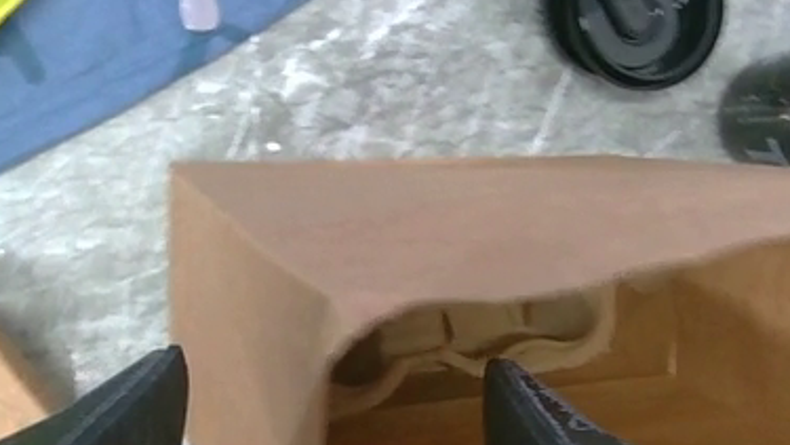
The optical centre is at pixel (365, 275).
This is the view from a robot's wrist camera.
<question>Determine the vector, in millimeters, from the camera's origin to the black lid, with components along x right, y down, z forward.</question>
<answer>(146, -146, 447)</answer>
